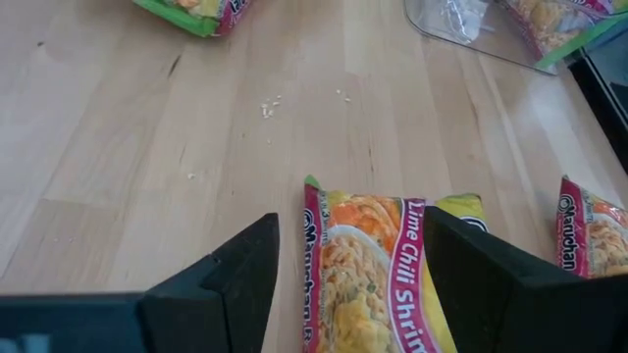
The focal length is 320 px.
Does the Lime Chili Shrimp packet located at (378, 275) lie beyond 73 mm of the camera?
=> yes
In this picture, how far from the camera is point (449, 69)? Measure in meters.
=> 0.348
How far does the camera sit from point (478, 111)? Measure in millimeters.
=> 327
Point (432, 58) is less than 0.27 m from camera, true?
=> no
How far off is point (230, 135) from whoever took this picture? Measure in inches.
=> 9.0
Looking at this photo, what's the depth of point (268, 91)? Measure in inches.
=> 10.2
